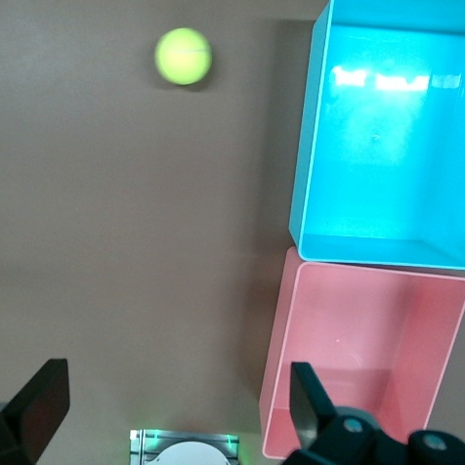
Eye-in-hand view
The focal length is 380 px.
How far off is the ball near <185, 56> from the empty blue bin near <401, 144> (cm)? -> roughly 33.9 cm
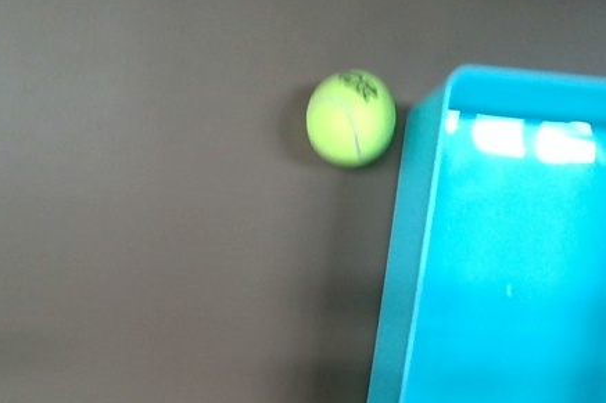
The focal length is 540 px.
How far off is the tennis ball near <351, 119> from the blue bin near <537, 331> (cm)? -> roughly 26.8 cm
